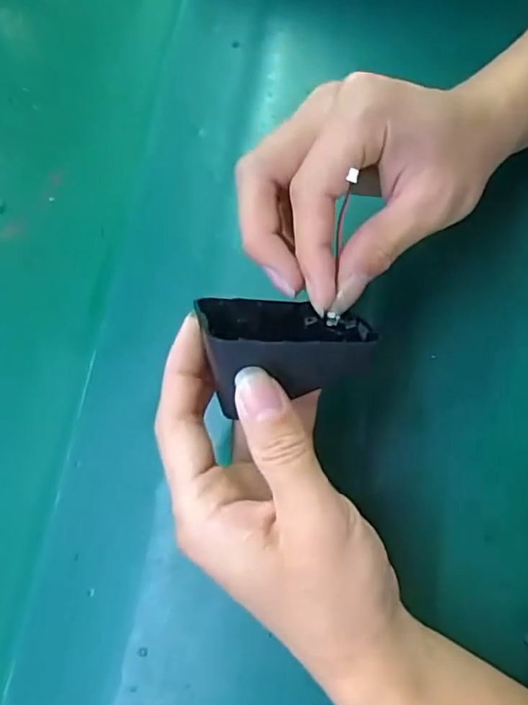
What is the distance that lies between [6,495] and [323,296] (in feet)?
0.709

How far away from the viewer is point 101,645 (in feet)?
0.929

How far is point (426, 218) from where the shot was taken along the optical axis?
0.225m

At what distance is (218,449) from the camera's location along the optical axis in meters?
0.247

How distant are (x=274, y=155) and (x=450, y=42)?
0.246 m

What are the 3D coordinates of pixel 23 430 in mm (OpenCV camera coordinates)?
(-122, 45, 349)

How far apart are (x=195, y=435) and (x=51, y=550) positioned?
0.124 meters

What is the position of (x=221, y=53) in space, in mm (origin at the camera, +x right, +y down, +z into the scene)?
(-17, -189, 379)

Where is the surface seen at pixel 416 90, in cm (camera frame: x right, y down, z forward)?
(6.7, -10.8, 22.4)

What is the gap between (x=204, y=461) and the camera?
0.219m

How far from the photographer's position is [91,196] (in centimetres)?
37.3

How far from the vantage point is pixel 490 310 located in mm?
303

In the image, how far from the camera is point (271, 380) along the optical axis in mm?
211

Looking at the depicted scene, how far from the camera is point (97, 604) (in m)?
0.290

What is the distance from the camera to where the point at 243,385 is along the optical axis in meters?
0.209
